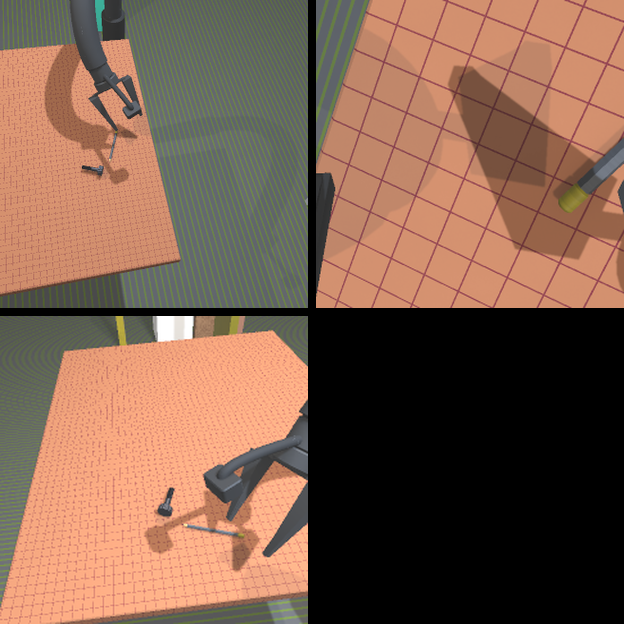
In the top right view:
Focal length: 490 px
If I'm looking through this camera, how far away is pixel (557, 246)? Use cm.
21.0 centimeters from the camera.
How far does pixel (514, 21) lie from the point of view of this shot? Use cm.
It's 18.6 centimeters away.
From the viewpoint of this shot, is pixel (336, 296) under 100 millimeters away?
nope
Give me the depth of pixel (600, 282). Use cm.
That's 21.1 centimeters.
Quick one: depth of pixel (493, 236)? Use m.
0.213 meters from the camera.
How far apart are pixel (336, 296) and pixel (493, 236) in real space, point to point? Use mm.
83 millimeters or so.
